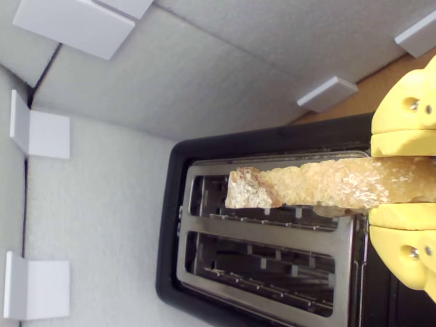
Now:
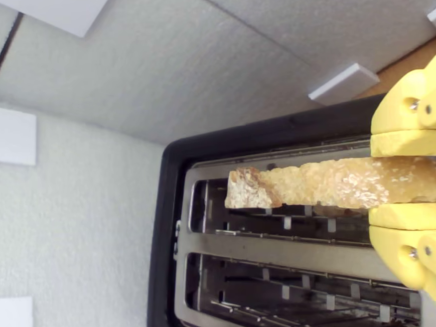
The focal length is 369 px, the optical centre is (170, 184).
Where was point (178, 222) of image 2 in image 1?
[180, 207]
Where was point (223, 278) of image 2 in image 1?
[216, 252]
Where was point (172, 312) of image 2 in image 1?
[174, 275]
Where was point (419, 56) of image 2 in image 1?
[392, 69]
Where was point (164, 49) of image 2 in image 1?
[173, 67]
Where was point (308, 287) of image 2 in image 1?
[279, 259]
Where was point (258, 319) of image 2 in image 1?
[237, 280]
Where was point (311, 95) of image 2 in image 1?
[299, 102]
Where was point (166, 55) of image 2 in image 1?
[175, 71]
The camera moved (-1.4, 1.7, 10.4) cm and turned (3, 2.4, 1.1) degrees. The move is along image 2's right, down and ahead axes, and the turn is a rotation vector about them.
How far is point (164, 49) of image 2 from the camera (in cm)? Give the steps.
Match in image 1: (173, 67)
Lens distortion: small
Corrected for the turn = (173, 67) rotated by (-3, -2.4, -1.1) degrees = (156, 88)
Shift in y = 88 - 49 = 39 px
Pixels from centre = 88 - 184 = -96 px
Depth = (focal length × move down - pixels from centre × move ahead) / shift = (369 × 1.7 - (-96) × 10.4) / 39 = (627.3 - (-998.4)) / 39 = 1625.7 / 39 = 41.7 cm
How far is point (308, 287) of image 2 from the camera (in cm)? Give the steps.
Match in image 1: (279, 259)
Lens distortion: small
Corrected for the turn = (279, 259) rotated by (-3, -2.4, -1.1) degrees = (265, 276)
Shift in x = 265 - 308 = -43 px
Pixels from centre = 265 - 170 = 95 px
Depth = (focal length × move right - pixels from centre × move ahead) / shift = (369 × (-1.4) - 95 × 10.4) / (-43) = (-516.6 - 988) / (-43) = -1504.6 / (-43) = 35.0 cm
